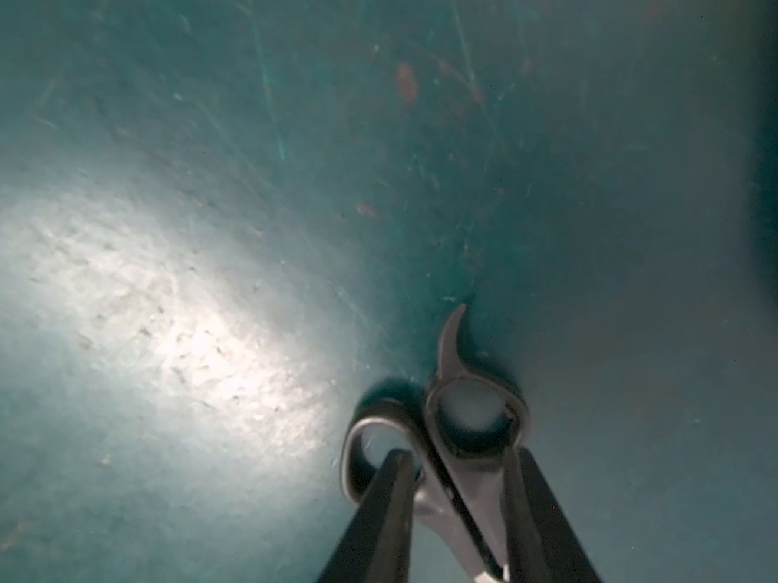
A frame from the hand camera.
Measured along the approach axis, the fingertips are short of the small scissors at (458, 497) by 1 centimeter.
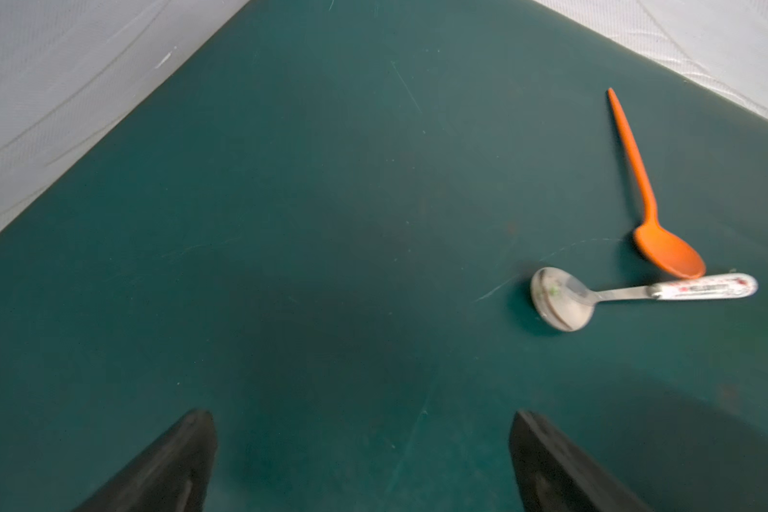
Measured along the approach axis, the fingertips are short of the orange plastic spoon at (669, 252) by 13 centimeters.
